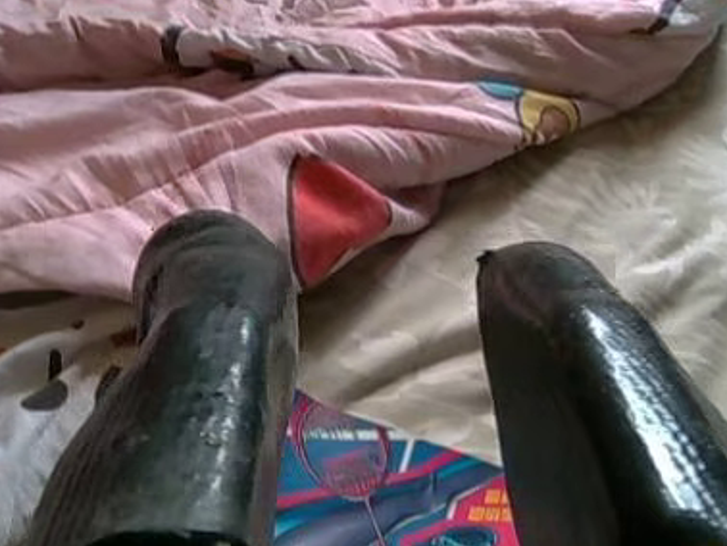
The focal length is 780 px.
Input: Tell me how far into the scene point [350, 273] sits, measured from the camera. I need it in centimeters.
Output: Depth: 44.7 centimeters.
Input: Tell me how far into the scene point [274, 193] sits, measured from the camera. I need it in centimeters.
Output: Depth: 39.3 centimeters.
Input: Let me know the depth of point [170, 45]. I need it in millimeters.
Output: Close to 491 millimeters.
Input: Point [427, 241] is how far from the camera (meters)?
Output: Roughly 0.471 meters.
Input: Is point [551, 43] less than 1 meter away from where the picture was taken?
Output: yes
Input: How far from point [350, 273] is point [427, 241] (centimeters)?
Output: roughly 5.6 centimeters
